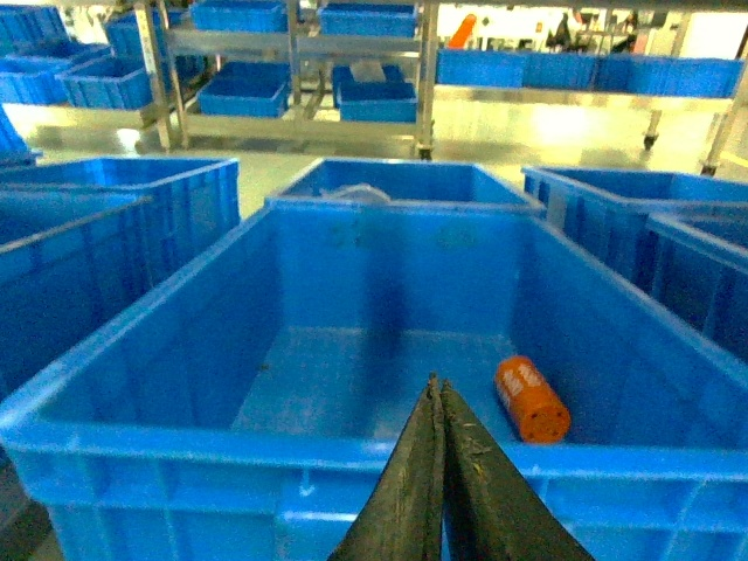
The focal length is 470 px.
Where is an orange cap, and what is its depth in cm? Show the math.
Pixel: (531, 397)
Edges: (507, 414), (553, 389)
Span in pixels = sqrt((553 - 507)**2 + (414 - 389)**2) = 52 px
True span ~ 4.6 cm
Distance = focal length * true span / span in pixels = 470 * 4.6 / 52 = 41.6 cm
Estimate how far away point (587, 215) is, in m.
0.697
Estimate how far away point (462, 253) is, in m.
0.567
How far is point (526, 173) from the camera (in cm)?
97.5
